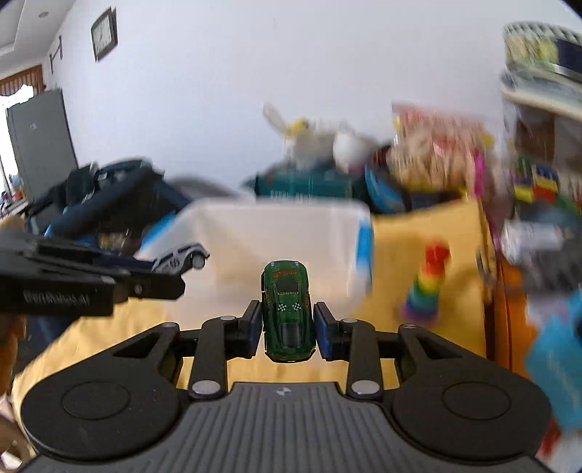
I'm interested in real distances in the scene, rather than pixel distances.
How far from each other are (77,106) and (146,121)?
3.333ft

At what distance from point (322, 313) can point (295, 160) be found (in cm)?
58.8

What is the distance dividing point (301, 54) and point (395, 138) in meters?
0.337

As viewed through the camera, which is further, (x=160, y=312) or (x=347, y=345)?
(x=160, y=312)

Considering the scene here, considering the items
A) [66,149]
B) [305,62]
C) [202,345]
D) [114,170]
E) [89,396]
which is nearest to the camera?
[89,396]

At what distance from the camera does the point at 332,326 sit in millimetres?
104

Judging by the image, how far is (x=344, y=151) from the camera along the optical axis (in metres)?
0.592

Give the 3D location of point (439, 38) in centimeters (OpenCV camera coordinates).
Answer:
(34.0, -46.6, 40.3)

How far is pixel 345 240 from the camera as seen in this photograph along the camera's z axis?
349 millimetres

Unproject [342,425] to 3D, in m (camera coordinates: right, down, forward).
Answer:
(0.010, 0.034, 0.042)

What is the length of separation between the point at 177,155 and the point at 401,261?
1.007 metres

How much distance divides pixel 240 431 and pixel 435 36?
0.711 metres

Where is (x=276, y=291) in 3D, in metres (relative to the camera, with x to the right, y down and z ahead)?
(-0.006, 0.023, 0.135)

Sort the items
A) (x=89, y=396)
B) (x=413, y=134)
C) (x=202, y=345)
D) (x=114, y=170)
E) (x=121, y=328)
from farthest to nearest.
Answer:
(x=114, y=170)
(x=413, y=134)
(x=121, y=328)
(x=202, y=345)
(x=89, y=396)

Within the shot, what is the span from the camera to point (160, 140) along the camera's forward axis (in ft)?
3.454

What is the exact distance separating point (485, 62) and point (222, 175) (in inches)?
36.75

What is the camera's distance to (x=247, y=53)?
65.4 centimetres

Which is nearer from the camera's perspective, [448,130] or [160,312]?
[160,312]

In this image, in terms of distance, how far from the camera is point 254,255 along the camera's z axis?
41.2cm

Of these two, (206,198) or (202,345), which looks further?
(206,198)

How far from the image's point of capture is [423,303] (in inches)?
11.81

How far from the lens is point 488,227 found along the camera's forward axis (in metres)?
0.349

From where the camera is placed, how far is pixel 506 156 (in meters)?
0.453
